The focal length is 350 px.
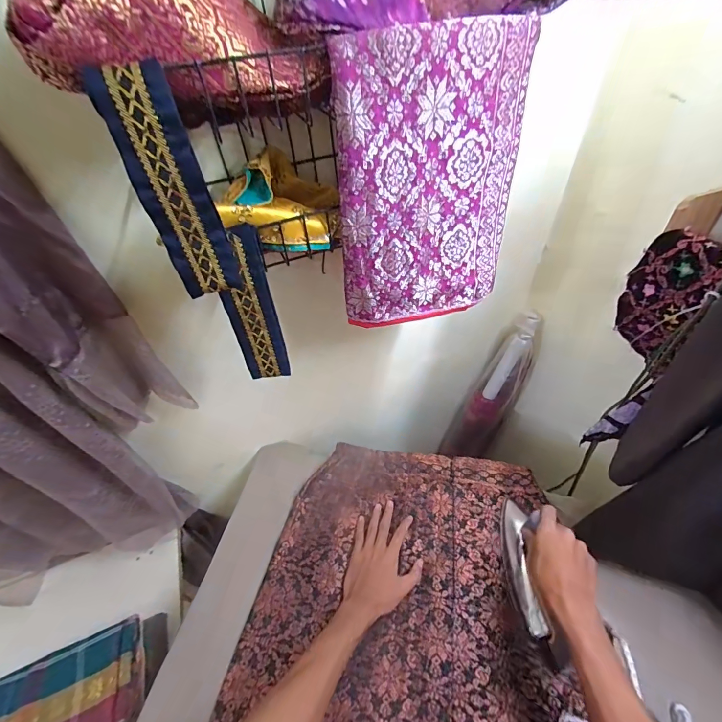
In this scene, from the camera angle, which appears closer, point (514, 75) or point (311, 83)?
point (311, 83)

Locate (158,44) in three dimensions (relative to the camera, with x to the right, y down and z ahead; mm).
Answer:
(-145, -226, 254)

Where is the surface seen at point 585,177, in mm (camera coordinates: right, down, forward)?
(381, -311, 601)

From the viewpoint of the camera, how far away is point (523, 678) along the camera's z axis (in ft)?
1.509

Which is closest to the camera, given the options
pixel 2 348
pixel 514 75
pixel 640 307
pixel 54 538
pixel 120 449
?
pixel 514 75

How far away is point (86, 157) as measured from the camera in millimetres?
360

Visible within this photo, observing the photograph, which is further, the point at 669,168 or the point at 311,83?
the point at 669,168

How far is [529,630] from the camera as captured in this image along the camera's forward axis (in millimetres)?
497

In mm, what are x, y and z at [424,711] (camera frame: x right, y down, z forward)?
(80, 437, 442)

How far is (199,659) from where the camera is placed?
0.494m

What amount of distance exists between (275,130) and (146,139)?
0.181m

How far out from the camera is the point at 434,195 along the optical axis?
15.41 inches

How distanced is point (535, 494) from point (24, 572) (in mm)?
929

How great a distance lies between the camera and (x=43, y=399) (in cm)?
43.2

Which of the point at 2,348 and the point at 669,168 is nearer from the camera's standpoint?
the point at 2,348

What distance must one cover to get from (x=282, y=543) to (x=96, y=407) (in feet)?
1.164

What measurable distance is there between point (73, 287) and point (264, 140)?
0.890 ft

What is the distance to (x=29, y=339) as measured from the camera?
372mm

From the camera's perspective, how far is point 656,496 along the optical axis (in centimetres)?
44.9

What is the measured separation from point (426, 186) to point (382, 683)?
24.28 inches

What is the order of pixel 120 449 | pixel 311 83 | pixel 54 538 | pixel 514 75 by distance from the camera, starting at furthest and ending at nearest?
pixel 54 538, pixel 120 449, pixel 514 75, pixel 311 83

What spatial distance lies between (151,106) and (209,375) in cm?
41.2

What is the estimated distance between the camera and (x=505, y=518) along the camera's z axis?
60.8 cm
